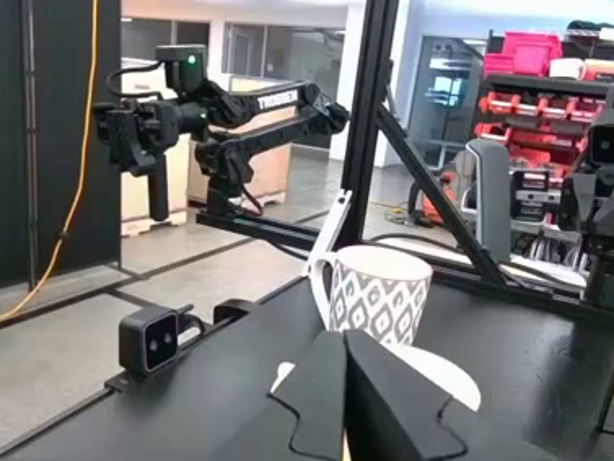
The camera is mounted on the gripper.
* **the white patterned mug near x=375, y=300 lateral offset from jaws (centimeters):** 5.9 to the right
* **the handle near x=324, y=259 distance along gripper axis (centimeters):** 36.1
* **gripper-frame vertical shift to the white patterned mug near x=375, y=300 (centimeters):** 12.3 down
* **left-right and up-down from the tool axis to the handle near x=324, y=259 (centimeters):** 2.1 to the right and 11.1 down
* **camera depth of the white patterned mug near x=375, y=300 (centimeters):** 43.1
